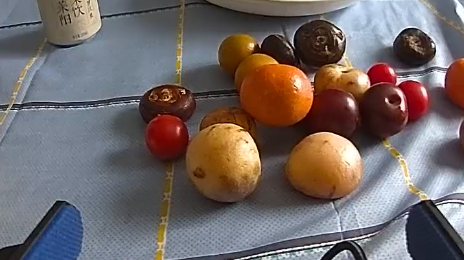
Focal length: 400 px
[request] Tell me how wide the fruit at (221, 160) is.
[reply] 4.2 cm
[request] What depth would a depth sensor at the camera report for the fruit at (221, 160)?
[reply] 21.6 cm
